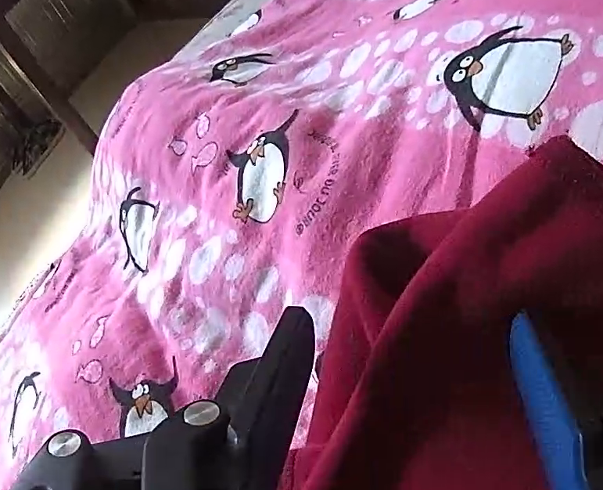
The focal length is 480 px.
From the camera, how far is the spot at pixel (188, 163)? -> 26.4 cm
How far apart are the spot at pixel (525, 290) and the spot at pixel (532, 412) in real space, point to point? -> 3.3 cm
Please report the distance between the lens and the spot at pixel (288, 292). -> 20.0 cm
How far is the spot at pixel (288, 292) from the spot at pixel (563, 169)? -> 12.5 cm
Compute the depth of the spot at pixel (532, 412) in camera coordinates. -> 8.8 cm
